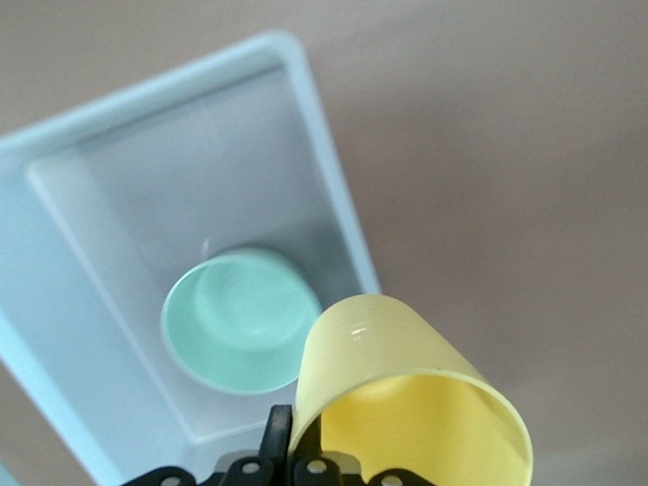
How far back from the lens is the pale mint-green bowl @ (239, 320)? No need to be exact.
Approx. 39 cm
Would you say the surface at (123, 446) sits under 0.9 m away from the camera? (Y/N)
Y
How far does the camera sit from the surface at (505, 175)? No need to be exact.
Approx. 35 cm
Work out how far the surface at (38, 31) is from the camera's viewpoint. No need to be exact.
Approx. 31 cm
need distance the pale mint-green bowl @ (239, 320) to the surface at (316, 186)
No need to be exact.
Approx. 14 cm
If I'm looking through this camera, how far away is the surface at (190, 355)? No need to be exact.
Approx. 37 cm
